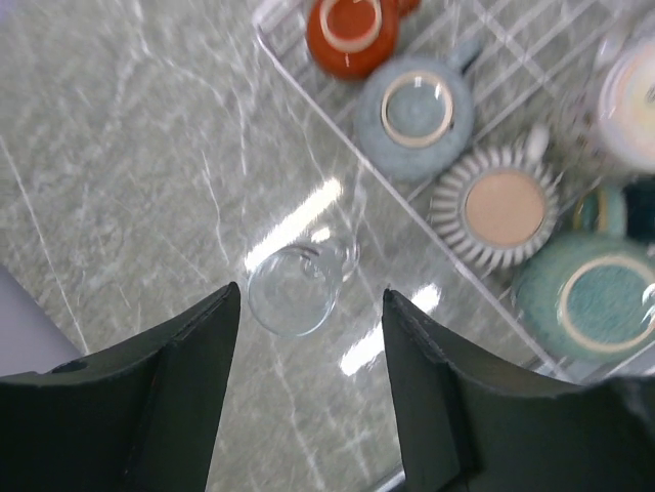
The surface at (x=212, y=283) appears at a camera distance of forty-seven centimetres.
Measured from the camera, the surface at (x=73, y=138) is forty-seven centimetres away.
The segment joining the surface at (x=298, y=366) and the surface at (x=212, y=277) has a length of fifteen centimetres.
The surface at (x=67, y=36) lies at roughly forty-six centimetres from the camera.
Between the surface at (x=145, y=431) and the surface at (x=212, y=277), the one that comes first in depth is the surface at (x=145, y=431).
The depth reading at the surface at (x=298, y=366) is forty-seven centimetres.
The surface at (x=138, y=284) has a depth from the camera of forty-eight centimetres.
